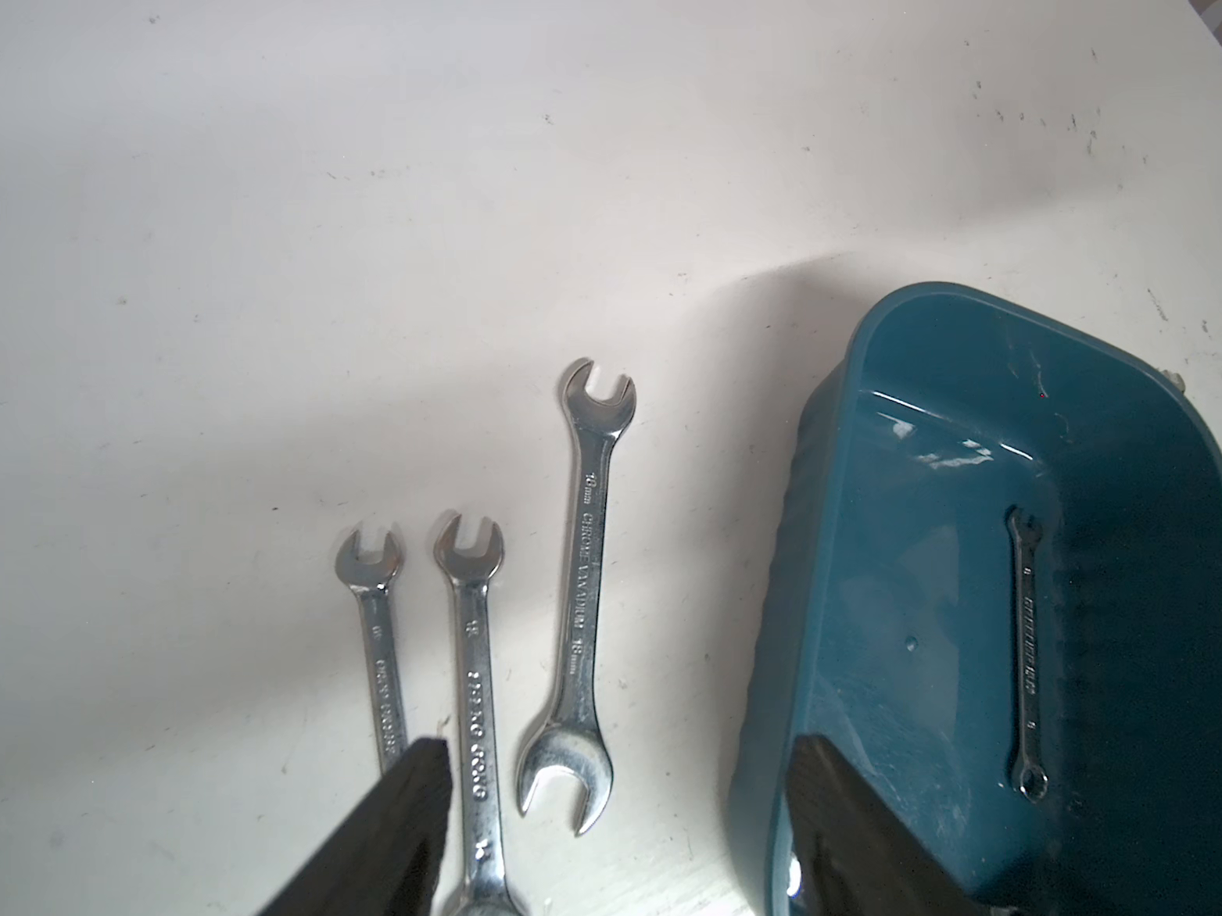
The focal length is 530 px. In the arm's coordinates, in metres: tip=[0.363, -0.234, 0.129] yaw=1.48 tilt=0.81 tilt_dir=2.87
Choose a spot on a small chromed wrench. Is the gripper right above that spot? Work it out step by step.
Small chromed wrench: pixel (565, 750)
Spot straight below the gripper: (569, 699)
Gap right in the picture ≈ -0.001 m
Gap up in the picture ≈ -0.016 m
Picture right, in the arm's axes = (cos(yaw), sin(yaw)) = (cos(1.48), sin(1.48)) = (0.091, 0.996)
Picture up, in the arm's axes = (-sin(yaw), cos(yaw)) = (-0.996, 0.091)
Move = gap right × picture right + gap up × picture up = -0.001 × (0.091, 0.996) + (-0.016) × (-0.996, 0.091) = (0.016, -0.002) m
New position = tip + move = (0.363, -0.234) + (0.016, -0.002) = (0.379, -0.236) m
Distance to move = √(0.016² + (-0.002)²) = 0.016 m
Lined up (within 0.02 m)? 0.016 < 0.02, so yes
